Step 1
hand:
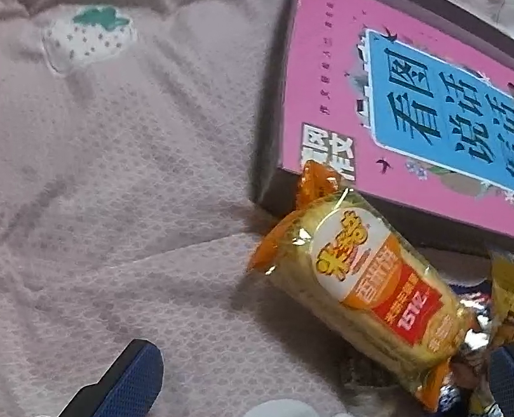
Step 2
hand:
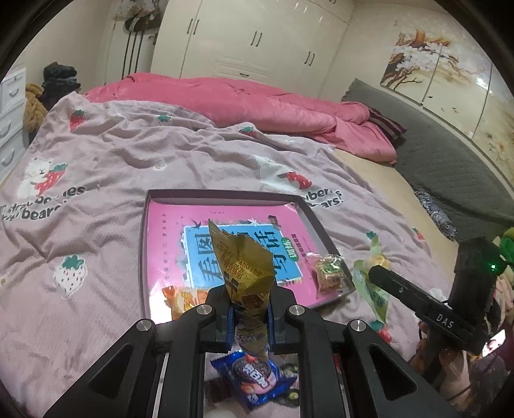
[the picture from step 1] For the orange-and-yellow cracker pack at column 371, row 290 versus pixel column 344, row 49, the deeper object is pixel column 344, row 49.
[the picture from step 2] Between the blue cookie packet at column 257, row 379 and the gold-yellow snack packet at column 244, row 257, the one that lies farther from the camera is the blue cookie packet.
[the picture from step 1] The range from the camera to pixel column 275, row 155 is 16.2 cm.
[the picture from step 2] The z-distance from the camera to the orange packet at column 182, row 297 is 19.0 cm.
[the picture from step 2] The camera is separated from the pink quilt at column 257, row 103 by 70.7 cm.
